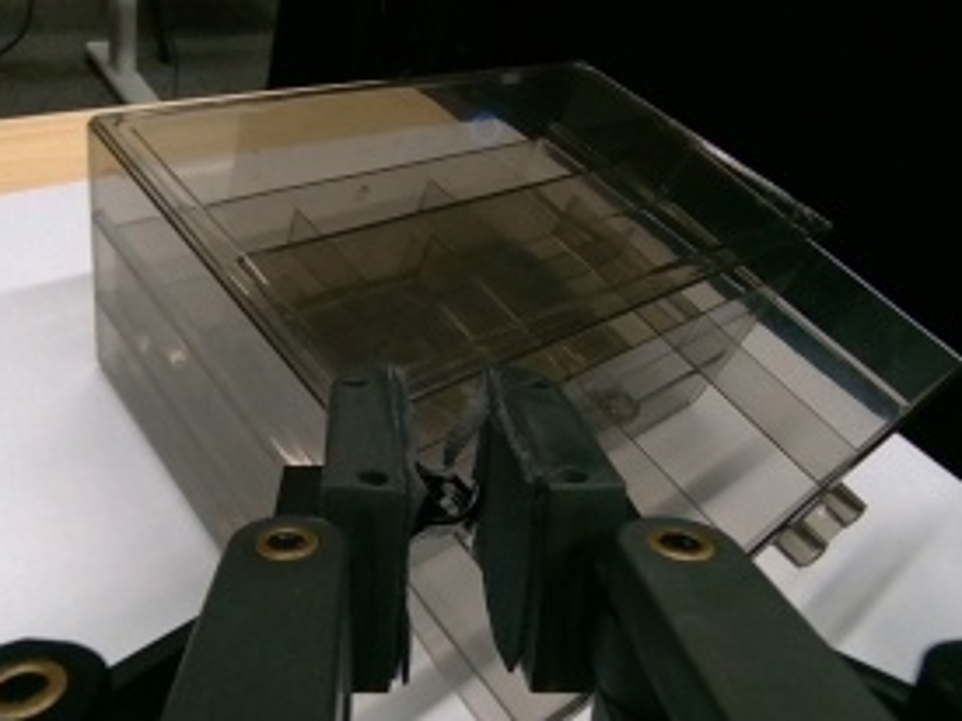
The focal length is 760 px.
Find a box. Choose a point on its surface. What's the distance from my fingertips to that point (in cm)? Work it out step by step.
Where the fingertips would meet: pixel (450, 470), depth ≈ 11.4 cm
Box: pixel (253, 225), depth ≈ 27.4 cm
Ahead = object depth − fingertip depth = 27.4 − 11.4 = 16.0 cm
Right of the fingertips ≈ -5.7 cm
Down from the fingertips ≈ -7.8 cm
Distance = √(ahead² + right² + down²) = √(16.0² + (-5.7)² + (-7.8)²) = 18.7 cm
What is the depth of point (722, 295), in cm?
26.1
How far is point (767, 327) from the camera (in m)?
0.313
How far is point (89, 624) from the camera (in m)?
0.225
